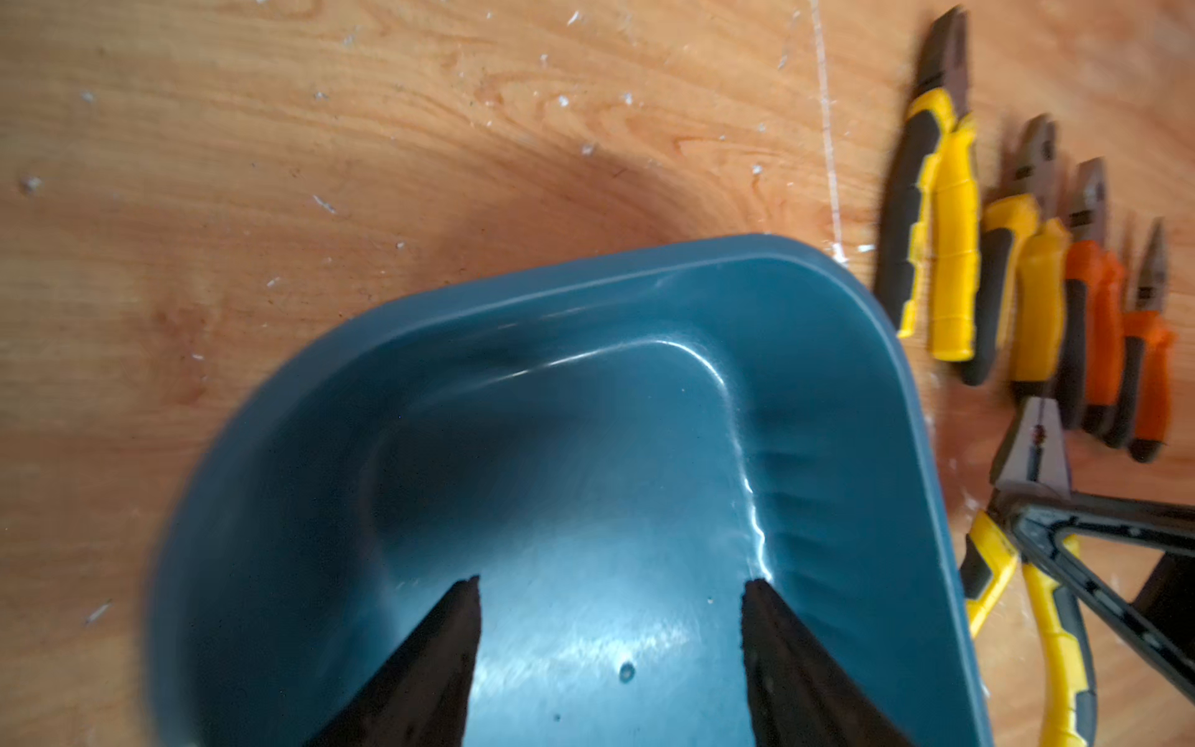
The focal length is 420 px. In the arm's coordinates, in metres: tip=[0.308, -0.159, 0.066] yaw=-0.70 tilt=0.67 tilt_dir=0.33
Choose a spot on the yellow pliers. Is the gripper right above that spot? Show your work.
Yellow pliers: pixel (931, 175)
Going straight down, the gripper lands at: (548, 536)
Error right in the image ≈ 0.188 m
Error up in the image ≈ 0.145 m
Image right, in the arm's axes = (cos(yaw), sin(yaw)) = (cos(-0.70), sin(-0.70)) = (0.765, -0.644)
Image up, in the arm's axes = (-sin(yaw), cos(yaw)) = (0.644, 0.765)
Move = error right × image right + error up × image up = 0.188 × (0.765, -0.644) + 0.145 × (0.644, 0.765) = (0.237, -0.010) m
Target = tip + move = (0.308, -0.159) + (0.237, -0.010) = (0.545, -0.169) m
Distance to move = √(0.237² + (-0.010)²) = 0.237 m
Lined up (within 0.02 m)? 0.237 ≥ 0.02, so no
